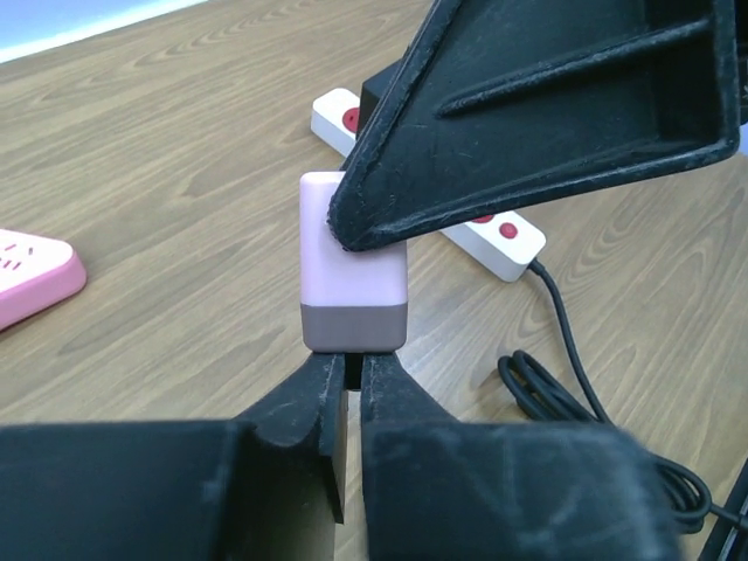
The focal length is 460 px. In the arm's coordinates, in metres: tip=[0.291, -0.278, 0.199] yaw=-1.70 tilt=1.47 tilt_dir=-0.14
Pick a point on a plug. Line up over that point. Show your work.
Plug: at (354, 292)
Spot straight below the gripper: (359, 336)
Offset right in the image ≈ -0.006 m
Offset up in the image ≈ -0.004 m
Image right, in the arm's axes = (cos(yaw), sin(yaw)) = (cos(-1.70), sin(-1.70)) = (-0.129, -0.992)
Image up, in the arm's axes = (-sin(yaw), cos(yaw)) = (0.992, -0.129)
Move = offset right × image right + offset up × image up = -0.006 × (-0.129, -0.992) + (-0.004) × (0.992, -0.129) = (-0.003, 0.006) m
Goal = tip + move = (0.291, -0.278) + (-0.003, 0.006) = (0.288, -0.272) m
Distance to move = √((-0.003)² + 0.006²) = 0.007 m
Lined up before moving (within 0.02 m)? 0.007 < 0.02, so yes
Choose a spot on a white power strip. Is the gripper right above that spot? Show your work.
White power strip: at (503, 242)
Spot straight below the gripper: (359, 336)
Offset right in the image ≈ 0.133 m
Offset up in the image ≈ 0.172 m
Image right, in the arm's axes = (cos(yaw), sin(yaw)) = (cos(-1.70), sin(-1.70)) = (-0.129, -0.992)
Image up, in the arm's axes = (-sin(yaw), cos(yaw)) = (0.992, -0.129)
Move = offset right × image right + offset up × image up = 0.133 × (-0.129, -0.992) + 0.172 × (0.992, -0.129) = (0.153, -0.154) m
Goal = tip + move = (0.291, -0.278) + (0.153, -0.154) = (0.444, -0.432) m
Distance to move = √(0.153² + (-0.154)²) = 0.217 m
Lined up (within 0.02 m)? 0.217 ≥ 0.02, so no
